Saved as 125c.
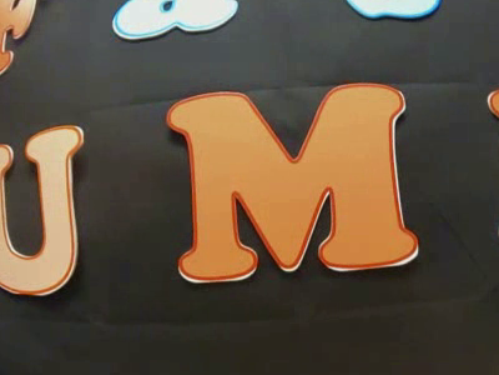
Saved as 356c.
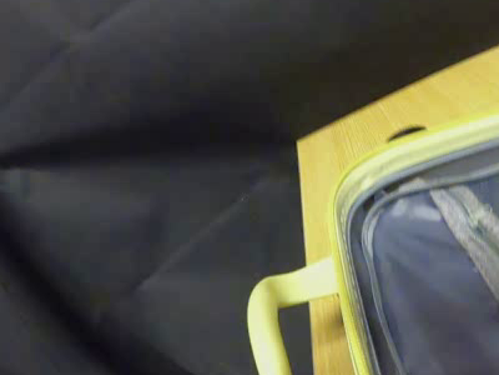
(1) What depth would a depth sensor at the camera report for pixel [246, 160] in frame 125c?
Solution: roughly 65.9 cm
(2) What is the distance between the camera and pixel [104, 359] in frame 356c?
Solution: roughly 51.6 cm
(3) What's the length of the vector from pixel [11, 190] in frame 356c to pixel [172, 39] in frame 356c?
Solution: roughly 35.7 cm
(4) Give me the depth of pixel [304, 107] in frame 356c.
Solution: roughly 57.0 cm
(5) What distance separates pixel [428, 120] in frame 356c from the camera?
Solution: roughly 47.1 cm
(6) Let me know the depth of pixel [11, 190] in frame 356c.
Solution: roughly 55.5 cm
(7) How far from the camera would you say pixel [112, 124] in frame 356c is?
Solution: roughly 56.8 cm
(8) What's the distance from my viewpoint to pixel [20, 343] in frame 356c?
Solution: roughly 42.5 cm
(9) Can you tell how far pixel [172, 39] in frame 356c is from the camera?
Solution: roughly 49.2 cm
